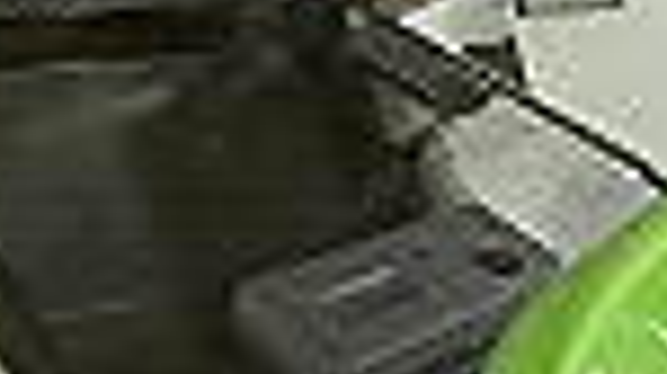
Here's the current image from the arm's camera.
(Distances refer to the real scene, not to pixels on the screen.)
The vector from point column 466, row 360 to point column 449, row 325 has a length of 0.03 m.
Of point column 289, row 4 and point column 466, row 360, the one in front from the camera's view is point column 466, row 360.
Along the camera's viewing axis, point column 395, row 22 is 0.87 m out.
